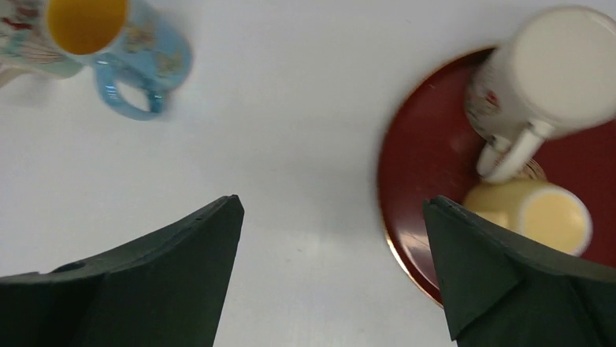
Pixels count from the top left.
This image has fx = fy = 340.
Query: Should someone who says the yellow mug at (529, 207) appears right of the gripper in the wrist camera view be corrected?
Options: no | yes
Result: no
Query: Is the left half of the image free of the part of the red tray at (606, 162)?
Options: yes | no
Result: yes
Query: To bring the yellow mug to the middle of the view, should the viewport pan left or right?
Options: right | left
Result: right
